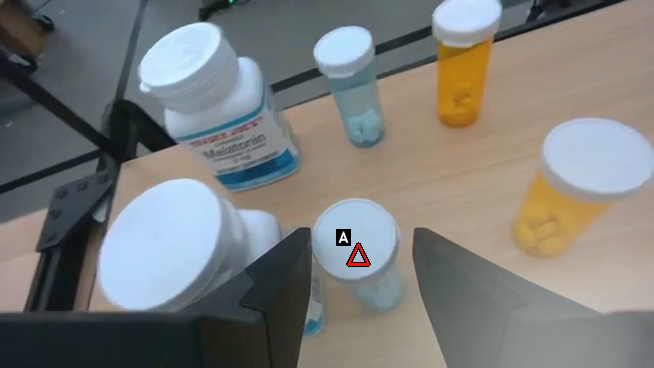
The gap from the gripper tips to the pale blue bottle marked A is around 1.3cm.
